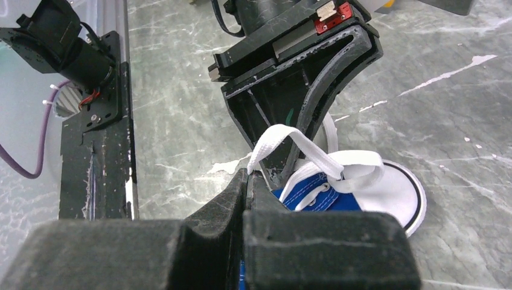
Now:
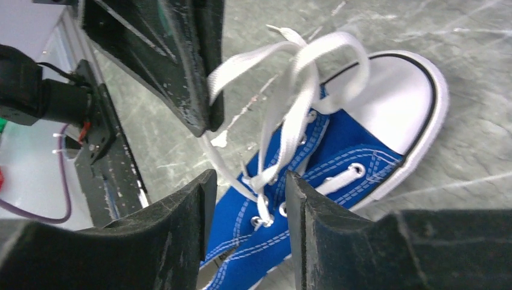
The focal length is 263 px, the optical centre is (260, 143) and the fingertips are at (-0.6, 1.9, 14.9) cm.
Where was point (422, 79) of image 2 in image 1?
[414, 195]
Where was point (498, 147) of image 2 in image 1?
[443, 260]
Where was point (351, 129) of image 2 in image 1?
[353, 210]
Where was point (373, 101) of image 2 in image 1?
[375, 197]
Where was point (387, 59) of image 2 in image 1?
[394, 171]
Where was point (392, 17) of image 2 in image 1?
[402, 135]
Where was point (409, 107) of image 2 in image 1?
[398, 211]
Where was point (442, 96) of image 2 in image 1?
[422, 213]
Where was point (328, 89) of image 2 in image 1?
[344, 175]
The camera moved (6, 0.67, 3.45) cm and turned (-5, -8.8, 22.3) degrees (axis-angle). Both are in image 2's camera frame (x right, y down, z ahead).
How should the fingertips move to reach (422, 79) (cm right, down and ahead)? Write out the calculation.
Same point in image 1: (414, 195)
Lens distortion: small
With the camera's turn undone = (414, 195) rotated by (5, 8.8, -22.3) degrees = (478, 99)
Shift in x = 478 - 422 = 56 px
Pixels from centre = 478 - 260 = 218 px
Depth = (focal length * move right - pixels from centre * move ahead) / shift = (263 * 6 - 218 * 3.45) / 56 = (1578 - 752.1) / 56 = 825.9 / 56 = 14.7 cm
Right of the camera = (x - centre x) * depth / focal length = (422 - 260) * 14.7 / 263 = 9.1 cm
Down from the camera = (y - centre y) * depth / focal length = (79 - 143) * 14.7 / 263 = -3.6 cm
From the fingertips = (right, down, depth) - fingertips = (9.1, -3.6, 14.7) - (-0.6, 1.9, 14.9) = (9.7, -5.5, -0.2) cm
Is that point where the fingertips would close? no
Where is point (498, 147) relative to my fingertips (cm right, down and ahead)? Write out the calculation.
Same point in image 1: (443, 260)
Lens distortion: small
With the camera's turn undone = (443, 260) rotated by (5, 8.8, -22.3) degrees = (536, 154)
Shift in x = 536 - 498 = 38 px
Pixels from centre = 536 - 260 = 276 px
Depth = (focal length * move right - pixels from centre * move ahead) / shift = (263 * 6 - 276 * 3.45) / 38 = (1578 - 952.2) / 38 = 625.8 / 38 = 16.5 cm
Right of the camera ≈ 15.1 cm
Down from the camera ≈ 0.2 cm
From the fingertips = (right, down, depth) - fingertips = (15.1, 0.2, 16.5) - (-0.6, 1.9, 14.9) = (15.7, -1.7, 1.6) cm
Is that point where the fingertips would close? no
